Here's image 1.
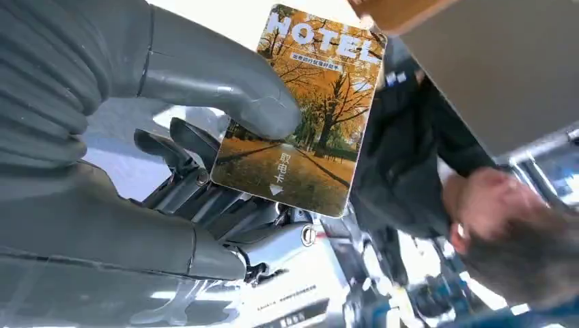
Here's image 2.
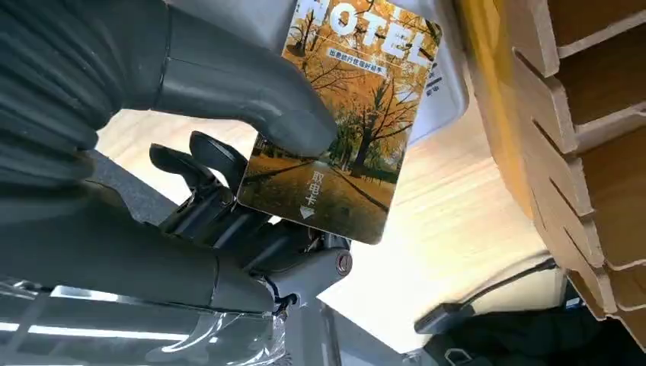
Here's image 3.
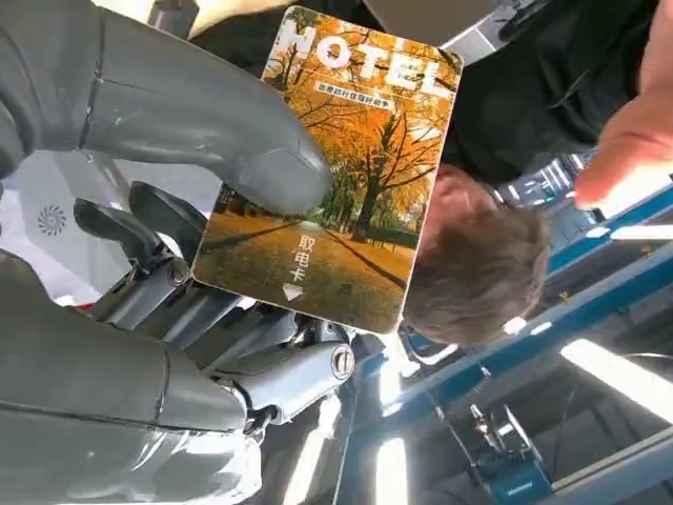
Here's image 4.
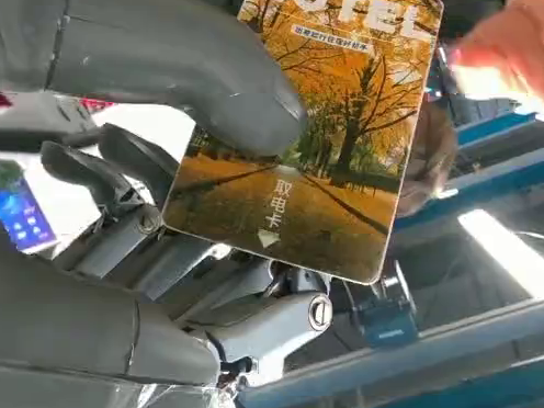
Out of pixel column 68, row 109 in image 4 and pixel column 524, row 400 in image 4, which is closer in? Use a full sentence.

Of pixel column 68, row 109 in image 4 and pixel column 524, row 400 in image 4, nearest the camera position is pixel column 68, row 109 in image 4.

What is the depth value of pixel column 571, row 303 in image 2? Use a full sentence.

The distance from the camera to pixel column 571, row 303 in image 2 is 51.2 cm.

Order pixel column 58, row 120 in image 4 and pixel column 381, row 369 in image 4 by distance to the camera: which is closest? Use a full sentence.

In the comparison between pixel column 58, row 120 in image 4 and pixel column 381, row 369 in image 4, the closer to the camera is pixel column 58, row 120 in image 4.

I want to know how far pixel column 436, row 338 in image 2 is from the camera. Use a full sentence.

The distance from the camera to pixel column 436, row 338 in image 2 is 50.8 cm.

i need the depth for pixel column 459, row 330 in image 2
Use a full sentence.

Relative to the camera, pixel column 459, row 330 in image 2 sits at a depth of 48.1 cm.

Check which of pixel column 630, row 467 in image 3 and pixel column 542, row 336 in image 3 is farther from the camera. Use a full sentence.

Of the two, pixel column 630, row 467 in image 3 and pixel column 542, row 336 in image 3, the farther is pixel column 542, row 336 in image 3.

